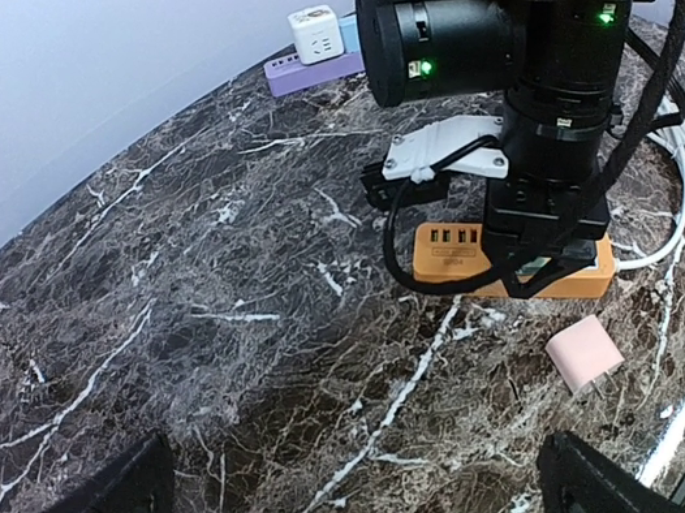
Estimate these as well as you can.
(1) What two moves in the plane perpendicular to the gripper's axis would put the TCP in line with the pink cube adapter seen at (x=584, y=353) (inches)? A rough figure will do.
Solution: Aligning the claw with the pink cube adapter seen at (x=584, y=353) in the gripper frame takes 6 in right and 4 in down.
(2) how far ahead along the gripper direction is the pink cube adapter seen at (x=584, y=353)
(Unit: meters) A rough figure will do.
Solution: 0.15 m ahead.
